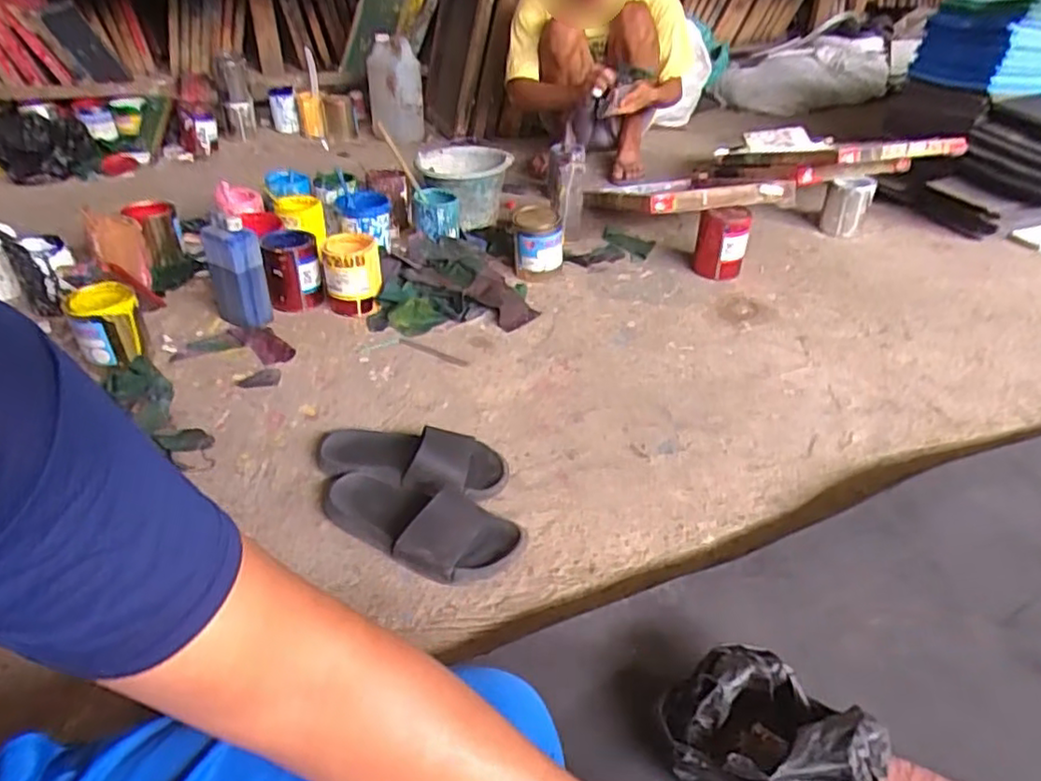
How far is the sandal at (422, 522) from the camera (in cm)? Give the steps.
Edges: (333, 477), (500, 568)
Actual size ~ 25.2 cm
Apparent size = sqrt((500 - 333)**2 + (568 - 477)**2) = 190 px
Focal length ~ 670 px
Depth = focal length * actual size / apparent size = 670 * 25.2 / 190 = 88.9 cm
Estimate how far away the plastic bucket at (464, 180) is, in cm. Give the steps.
Edges: (414, 159), (514, 159)
Actual size ~ 23.5 cm
Apparent size = 514 - 414 = 100 px
Depth = focal length * actual size / apparent size = 670 * 23.5 / 100 = 157.4 cm
